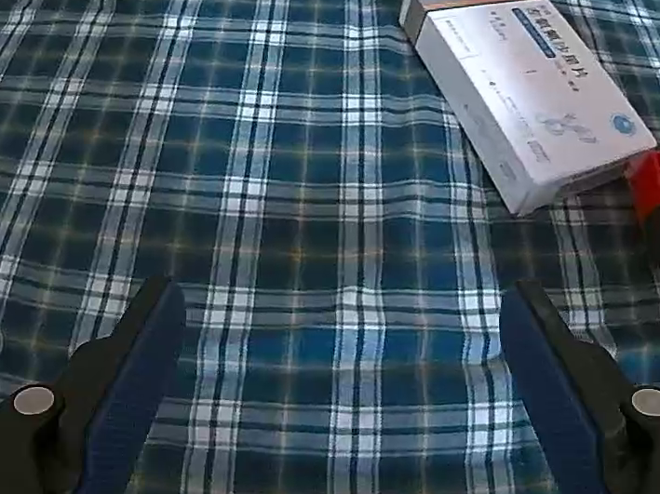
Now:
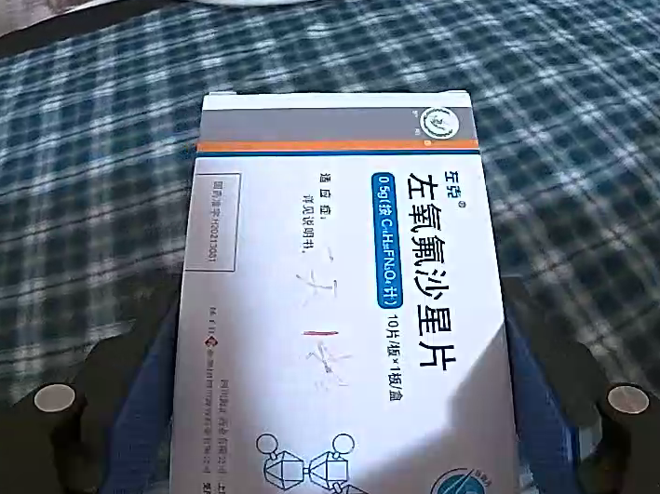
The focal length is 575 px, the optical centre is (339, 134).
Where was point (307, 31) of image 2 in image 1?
out of view
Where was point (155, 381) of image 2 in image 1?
on the gripper
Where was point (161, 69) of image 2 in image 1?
out of view
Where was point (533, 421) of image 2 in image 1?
on the gripper
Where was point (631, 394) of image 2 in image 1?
on the gripper
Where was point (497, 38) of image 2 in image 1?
out of view
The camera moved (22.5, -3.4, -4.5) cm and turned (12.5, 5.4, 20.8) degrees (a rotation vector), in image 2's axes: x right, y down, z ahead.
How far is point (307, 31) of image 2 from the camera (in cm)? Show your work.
In image 1: out of view, so can't triangulate
Depth ≈ 39.6 cm
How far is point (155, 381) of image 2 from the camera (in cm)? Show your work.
In image 1: it moves with the camera, so can't triangulate
Depth ≈ 8.6 cm
